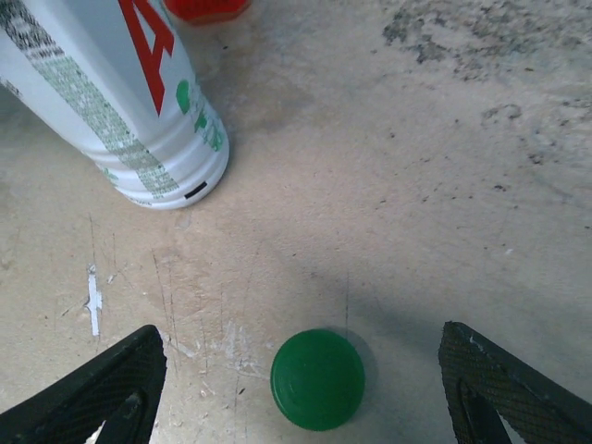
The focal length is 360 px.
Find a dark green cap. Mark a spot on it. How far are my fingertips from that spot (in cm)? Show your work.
Where the fingertips would meet: pixel (301, 343), depth ≈ 9.6 cm
Dark green cap: pixel (317, 379), depth ≈ 14.8 cm
Ahead = object depth - fingertip depth = 14.8 - 9.6 = 5.2 cm
Right of the fingertips ≈ 0.7 cm
Down from the fingertips ≈ 3.3 cm
Distance = √(ahead² + right² + down²) = √(5.2² + 0.7² + 3.3²) = 6.2 cm
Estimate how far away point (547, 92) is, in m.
0.202
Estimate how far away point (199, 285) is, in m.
0.183
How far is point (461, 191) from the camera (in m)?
0.185
